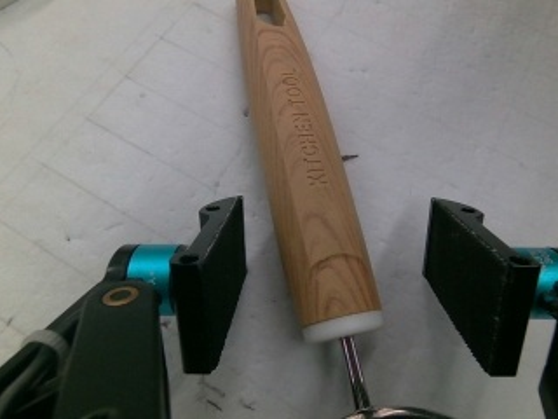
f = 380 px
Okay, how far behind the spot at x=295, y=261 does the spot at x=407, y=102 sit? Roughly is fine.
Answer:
Something like 36 mm.
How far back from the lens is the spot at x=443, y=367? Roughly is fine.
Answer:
I'd say 98 mm.
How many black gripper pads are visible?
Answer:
Two
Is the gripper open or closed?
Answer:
Open
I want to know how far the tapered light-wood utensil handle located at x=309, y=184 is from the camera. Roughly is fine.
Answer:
Depth: 95 mm.
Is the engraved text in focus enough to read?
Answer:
Yes, the engraved lettering is clear enough to read.
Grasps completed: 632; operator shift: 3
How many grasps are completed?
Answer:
632 grasps
